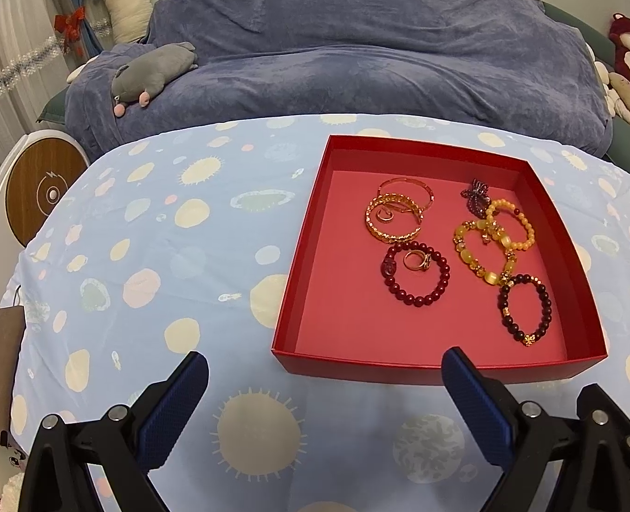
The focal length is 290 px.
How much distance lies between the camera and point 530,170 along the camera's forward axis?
0.827ft

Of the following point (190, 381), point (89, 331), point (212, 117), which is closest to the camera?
point (190, 381)

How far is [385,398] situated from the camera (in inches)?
6.91

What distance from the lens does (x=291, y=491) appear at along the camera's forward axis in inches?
5.49

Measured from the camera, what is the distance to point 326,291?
9.15 inches

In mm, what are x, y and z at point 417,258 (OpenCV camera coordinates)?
(91, 2, 244)

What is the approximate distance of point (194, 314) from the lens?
230 mm

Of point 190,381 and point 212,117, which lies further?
point 212,117

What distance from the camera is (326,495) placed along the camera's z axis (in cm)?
13.6

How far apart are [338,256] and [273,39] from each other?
1219 mm

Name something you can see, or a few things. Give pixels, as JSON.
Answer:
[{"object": "small ring", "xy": [386, 217]}, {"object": "pale yellow stone bracelet", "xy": [485, 254]}, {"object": "gold ring", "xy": [415, 261]}]

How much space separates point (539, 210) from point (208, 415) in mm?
367

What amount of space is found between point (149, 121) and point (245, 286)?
0.947 metres

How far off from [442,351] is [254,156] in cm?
33.4

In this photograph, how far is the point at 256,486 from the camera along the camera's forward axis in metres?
0.142

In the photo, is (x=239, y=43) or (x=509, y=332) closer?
(x=509, y=332)

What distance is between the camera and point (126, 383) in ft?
0.625

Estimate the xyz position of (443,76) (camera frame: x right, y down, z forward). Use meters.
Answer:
(0.403, -0.577, 0.713)
